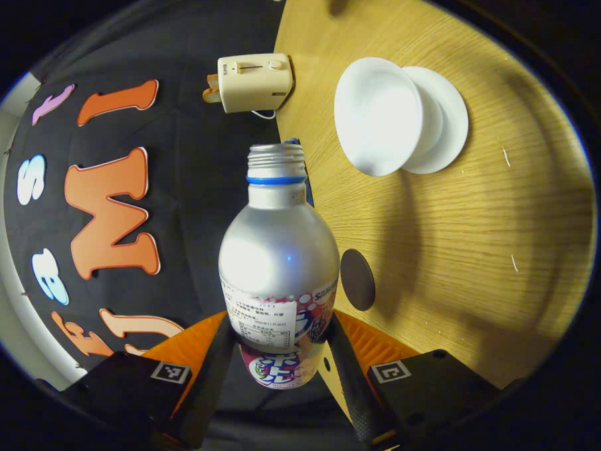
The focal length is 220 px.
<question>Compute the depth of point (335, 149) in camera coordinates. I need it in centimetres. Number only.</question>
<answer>26.9</answer>
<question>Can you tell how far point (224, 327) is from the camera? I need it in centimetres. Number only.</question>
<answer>11.0</answer>
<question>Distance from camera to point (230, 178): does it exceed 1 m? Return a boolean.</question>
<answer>false</answer>
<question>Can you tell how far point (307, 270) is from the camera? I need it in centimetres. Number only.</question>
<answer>8.6</answer>
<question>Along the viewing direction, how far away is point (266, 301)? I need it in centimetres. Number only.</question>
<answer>8.5</answer>
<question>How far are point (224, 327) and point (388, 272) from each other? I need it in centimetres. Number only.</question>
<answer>15.7</answer>
